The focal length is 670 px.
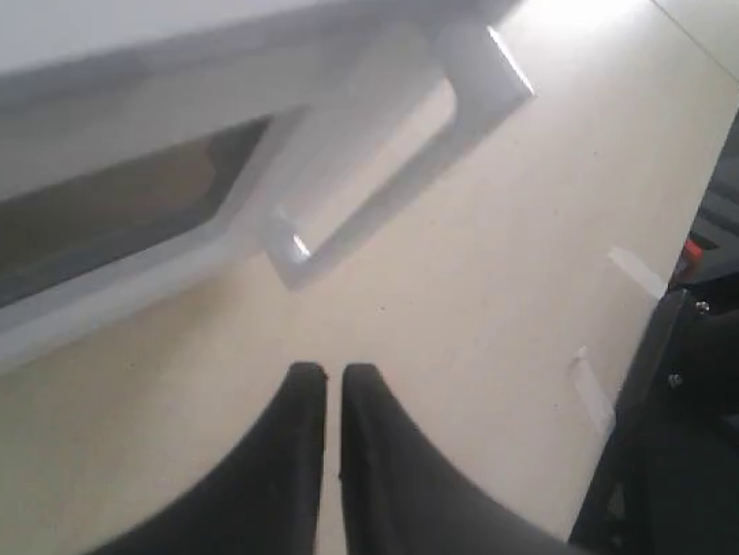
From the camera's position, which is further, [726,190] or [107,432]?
[726,190]

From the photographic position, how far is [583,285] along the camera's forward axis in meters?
0.502

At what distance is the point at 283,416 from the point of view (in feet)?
0.315

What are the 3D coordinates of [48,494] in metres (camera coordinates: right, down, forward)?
(-0.149, 0.101, 0.314)

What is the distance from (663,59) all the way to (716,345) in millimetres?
315

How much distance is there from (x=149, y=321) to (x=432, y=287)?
18.1 cm

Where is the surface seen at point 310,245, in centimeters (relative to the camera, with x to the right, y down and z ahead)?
(-3.7, -2.0, 41.6)

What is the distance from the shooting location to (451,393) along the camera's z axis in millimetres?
423

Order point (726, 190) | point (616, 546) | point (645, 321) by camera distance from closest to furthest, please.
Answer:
point (616, 546) → point (645, 321) → point (726, 190)

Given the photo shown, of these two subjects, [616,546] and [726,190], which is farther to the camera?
[726,190]

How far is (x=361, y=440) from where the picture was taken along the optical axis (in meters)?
0.091

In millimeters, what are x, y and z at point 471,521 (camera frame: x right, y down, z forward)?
(10, 24, 66)

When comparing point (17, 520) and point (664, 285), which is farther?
point (664, 285)

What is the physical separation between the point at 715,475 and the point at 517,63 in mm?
338

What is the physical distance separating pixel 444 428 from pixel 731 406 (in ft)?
0.649

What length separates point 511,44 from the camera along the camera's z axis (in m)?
0.559

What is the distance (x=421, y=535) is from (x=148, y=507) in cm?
30.1

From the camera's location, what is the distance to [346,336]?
40.4 centimetres

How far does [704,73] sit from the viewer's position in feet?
2.168

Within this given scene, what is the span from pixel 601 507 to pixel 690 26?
0.491 meters

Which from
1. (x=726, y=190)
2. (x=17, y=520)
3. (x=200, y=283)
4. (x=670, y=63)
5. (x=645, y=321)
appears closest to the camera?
(x=17, y=520)

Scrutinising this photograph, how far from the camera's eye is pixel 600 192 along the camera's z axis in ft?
1.780

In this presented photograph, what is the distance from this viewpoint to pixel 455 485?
0.076m
